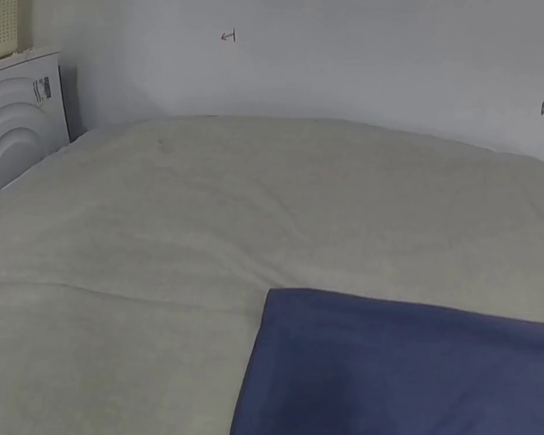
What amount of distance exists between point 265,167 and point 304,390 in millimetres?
410

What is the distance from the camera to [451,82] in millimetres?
849

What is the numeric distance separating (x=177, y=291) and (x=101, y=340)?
0.271 ft

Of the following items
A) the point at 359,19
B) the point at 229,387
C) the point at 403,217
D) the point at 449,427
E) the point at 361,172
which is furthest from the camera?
the point at 359,19

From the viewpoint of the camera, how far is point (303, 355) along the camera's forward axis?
8.94 inches

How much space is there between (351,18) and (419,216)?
72.7cm

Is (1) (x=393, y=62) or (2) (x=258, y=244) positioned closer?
(2) (x=258, y=244)

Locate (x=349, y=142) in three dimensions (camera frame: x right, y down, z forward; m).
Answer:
(0.161, -0.169, 0.717)

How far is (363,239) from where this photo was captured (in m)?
0.359

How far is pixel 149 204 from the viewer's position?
0.459 metres

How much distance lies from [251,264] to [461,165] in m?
0.539

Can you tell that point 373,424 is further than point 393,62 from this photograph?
No

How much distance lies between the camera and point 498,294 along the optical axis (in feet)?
0.893

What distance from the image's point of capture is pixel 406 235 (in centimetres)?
36.6

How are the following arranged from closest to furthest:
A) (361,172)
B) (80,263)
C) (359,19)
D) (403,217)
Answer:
(80,263), (403,217), (361,172), (359,19)

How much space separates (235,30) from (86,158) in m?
0.563

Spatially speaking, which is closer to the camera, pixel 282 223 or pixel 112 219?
pixel 282 223

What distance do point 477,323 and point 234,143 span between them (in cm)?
58.4

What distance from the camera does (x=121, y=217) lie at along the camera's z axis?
43.5 centimetres

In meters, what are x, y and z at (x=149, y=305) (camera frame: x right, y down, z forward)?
(-0.114, 0.072, 0.287)

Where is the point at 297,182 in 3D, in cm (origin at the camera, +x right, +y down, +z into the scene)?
(3.7, -5.3, 50.1)

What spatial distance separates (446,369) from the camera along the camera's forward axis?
0.663 ft

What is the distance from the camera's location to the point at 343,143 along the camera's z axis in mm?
706
